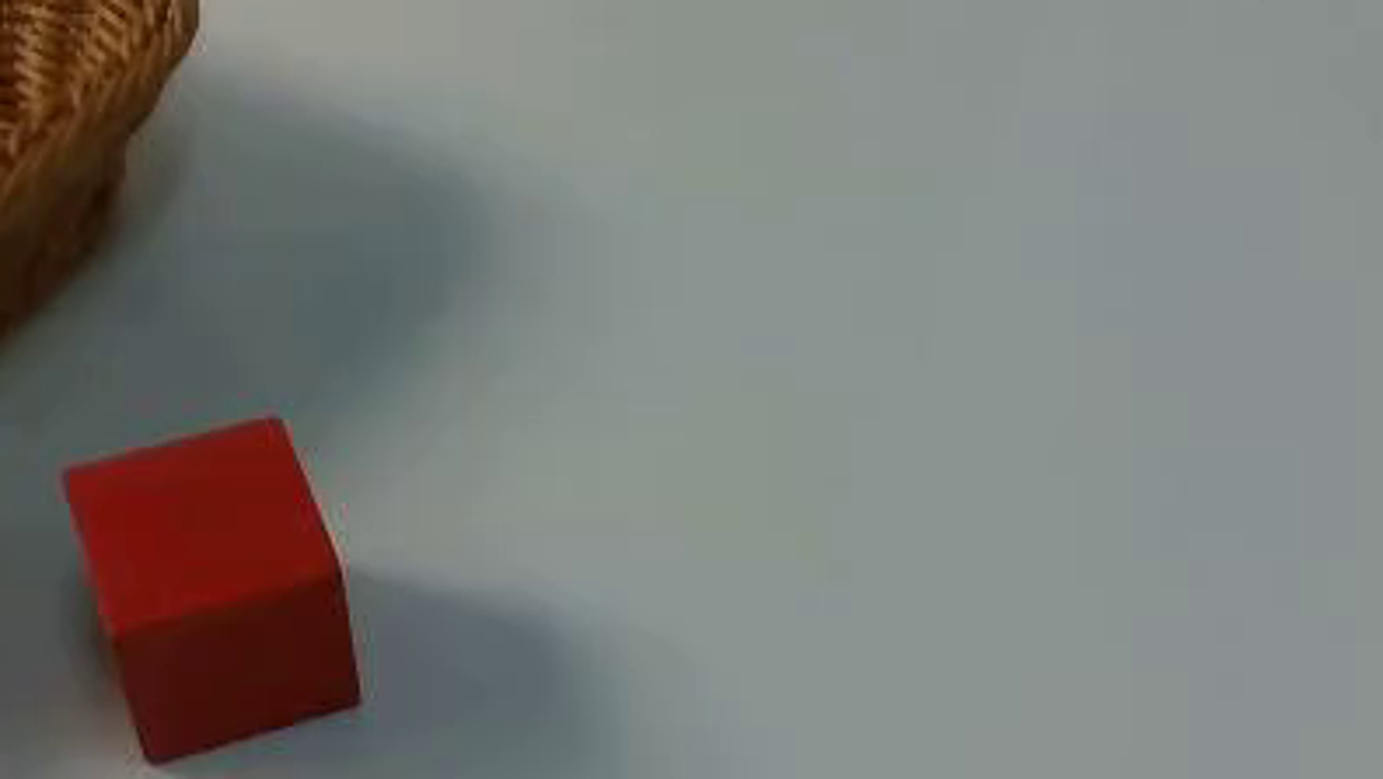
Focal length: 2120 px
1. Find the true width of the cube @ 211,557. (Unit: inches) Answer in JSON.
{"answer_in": 1.9}
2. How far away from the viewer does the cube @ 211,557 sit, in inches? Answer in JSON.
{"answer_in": 16.9}
